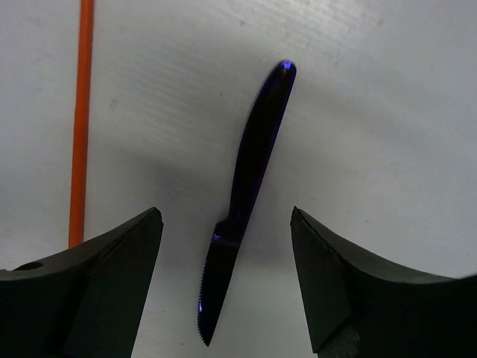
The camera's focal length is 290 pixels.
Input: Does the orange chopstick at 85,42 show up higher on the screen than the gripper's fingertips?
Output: Yes.
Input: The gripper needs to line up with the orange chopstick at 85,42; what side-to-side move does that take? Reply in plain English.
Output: Roughly 2.7 inches to the left.
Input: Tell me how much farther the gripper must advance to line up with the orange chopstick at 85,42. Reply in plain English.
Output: 2.4 inches.
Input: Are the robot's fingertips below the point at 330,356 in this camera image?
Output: No.
